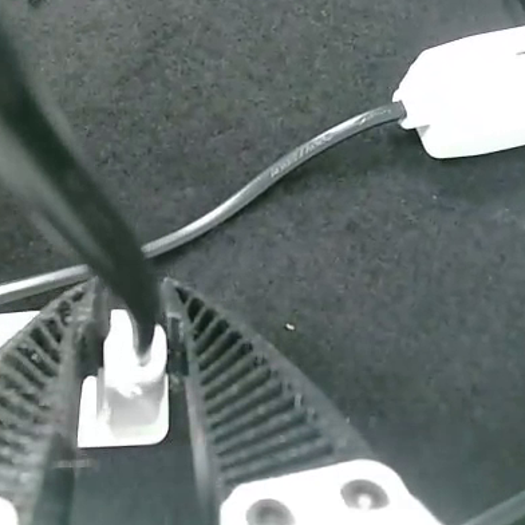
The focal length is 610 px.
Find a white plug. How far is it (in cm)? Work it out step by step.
Location: (514, 87)
Edges: (489, 33), (514, 146)
Size in pixels = √((514 - 489)² + (146 - 33)²) = 116 px
Physical size ≈ 3.2 cm
Depth = focal length · physical size / size in pixels = 610 · 3.2 / 116 = 16.8 cm
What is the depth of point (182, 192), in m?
0.172
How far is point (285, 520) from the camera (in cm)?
7.7
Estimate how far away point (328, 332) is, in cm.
16.0
